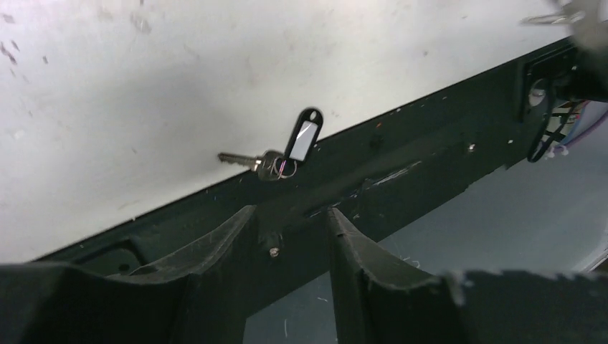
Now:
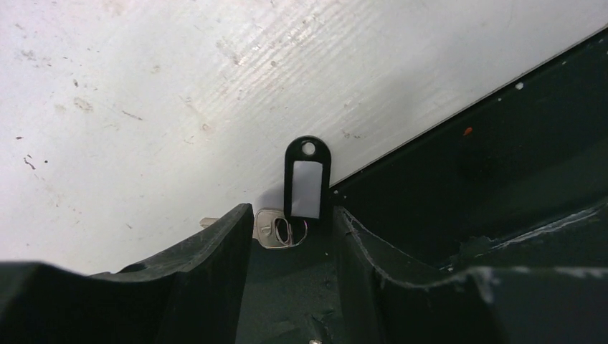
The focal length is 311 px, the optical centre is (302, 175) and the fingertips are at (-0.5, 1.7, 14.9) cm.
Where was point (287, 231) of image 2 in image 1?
[281, 167]
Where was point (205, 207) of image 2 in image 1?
[227, 141]
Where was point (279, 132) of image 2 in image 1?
[299, 99]
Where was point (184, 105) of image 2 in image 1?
[243, 61]
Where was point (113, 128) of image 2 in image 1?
[166, 55]
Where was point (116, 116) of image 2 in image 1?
[174, 46]
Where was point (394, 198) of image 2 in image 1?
[342, 153]
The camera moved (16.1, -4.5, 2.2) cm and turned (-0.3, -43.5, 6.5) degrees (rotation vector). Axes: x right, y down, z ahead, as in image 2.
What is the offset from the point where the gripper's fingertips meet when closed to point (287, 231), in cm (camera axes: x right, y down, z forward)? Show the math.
Match in image 1: (281, 167)
Lens distortion: small
Corrected for the turn = (281, 167) rotated by (0.3, 43.5, -6.5) degrees = (558, 149)
Parallax in x = 558 - 287 = 271 px
Pixels from centre = 558 - 302 = 256 px
Depth = (focal length * move right - pixels from centre * move ahead) / parallax = (311 * 16.1 - 256 * 2.2) / 271 = (5007.1 - 563.2) / 271 = 4443.9 / 271 = 16.4 cm
Right of the camera = (x - centre x) * depth / focal length = (287 - 302) * 16.4 / 311 = -0.8 cm
Down from the camera = (y - centre y) * depth / focal length = (231 - 175) * 16.4 / 311 = 3.0 cm
From the fingertips = (right, down, depth) - fingertips = (-0.8, 3.0, 16.4) - (-0.5, 1.7, 14.9) = (-0.3, 1.3, 1.5) cm
Would the fingertips close on that exact spot? no
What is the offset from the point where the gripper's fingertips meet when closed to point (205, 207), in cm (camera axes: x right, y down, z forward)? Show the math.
Match in image 1: (227, 141)
Lens distortion: small
Corrected for the turn = (227, 141) rotated by (0.3, 43.5, -6.5) degrees = (476, 130)
Parallax in x = 476 - 205 = 271 px
Pixels from centre = 476 - 302 = 174 px
Depth = (focal length * move right - pixels from centre * move ahead) / parallax = (311 * 16.1 - 174 * 2.2) / 271 = (5007.1 - 382.8) / 271 = 4624.3 / 271 = 17.1 cm
Right of the camera = (x - centre x) * depth / focal length = (205 - 302) * 17.1 / 311 = -5.3 cm
Down from the camera = (y - centre y) * depth / focal length = (207 - 175) * 17.1 / 311 = 1.8 cm
From the fingertips = (right, down, depth) - fingertips = (-5.3, 1.8, 17.1) - (-0.5, 1.7, 14.9) = (-4.8, 0.1, 2.2) cm
Would the fingertips close on that exact spot? maybe
